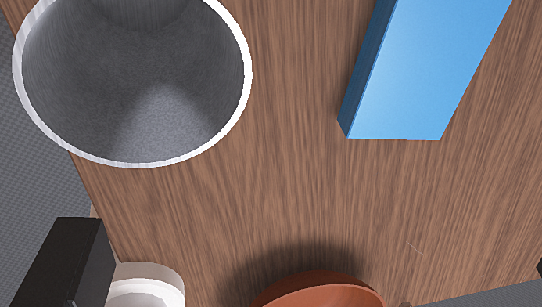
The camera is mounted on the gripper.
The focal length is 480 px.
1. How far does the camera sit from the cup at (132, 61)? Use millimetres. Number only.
248
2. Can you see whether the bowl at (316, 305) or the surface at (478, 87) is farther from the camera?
bowl at (316, 305)
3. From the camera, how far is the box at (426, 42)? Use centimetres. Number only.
28.9
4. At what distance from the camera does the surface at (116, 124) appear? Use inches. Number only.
8.4
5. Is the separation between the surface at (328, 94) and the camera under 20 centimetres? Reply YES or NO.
NO
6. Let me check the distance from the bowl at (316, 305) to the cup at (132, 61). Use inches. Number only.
13.7
